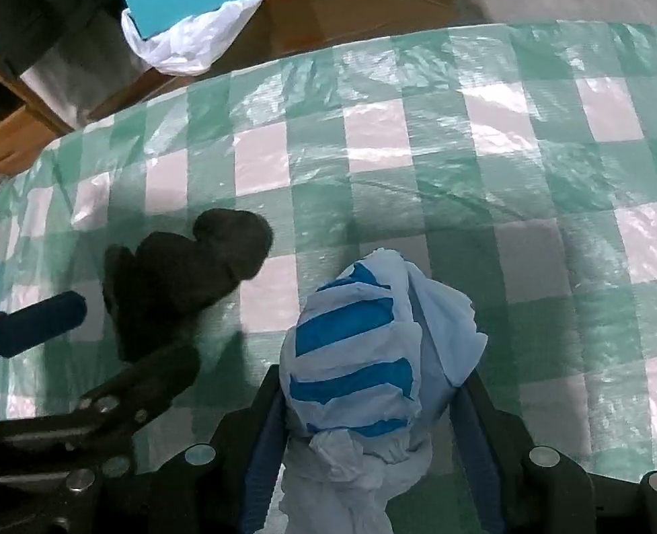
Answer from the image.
range to the surface at (193, 508) (cm): 6.1
camera distance difference the surface at (612, 23) vs the surface at (459, 329) (cm): 5.2
further back: the surface at (255, 78) or the surface at (434, 335): surface at (255, 78)
distance from camera to the surface at (511, 354) (cm): 15.6
the surface at (653, 50) z-depth (cm): 14.8
the surface at (434, 335) distance from the surface at (612, 23) (cm): 20.0
